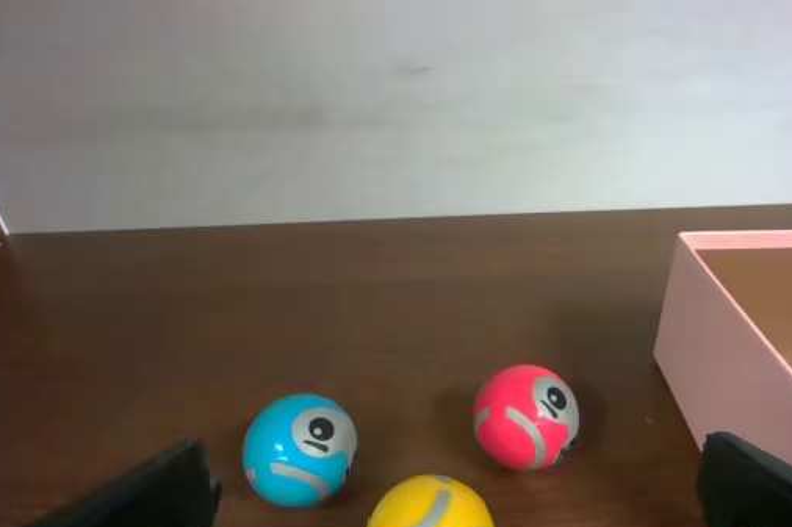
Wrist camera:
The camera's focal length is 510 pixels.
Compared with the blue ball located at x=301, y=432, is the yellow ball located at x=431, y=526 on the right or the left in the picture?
right
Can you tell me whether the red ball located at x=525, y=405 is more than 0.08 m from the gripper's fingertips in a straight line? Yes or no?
yes
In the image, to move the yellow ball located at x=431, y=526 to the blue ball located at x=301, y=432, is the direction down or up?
up
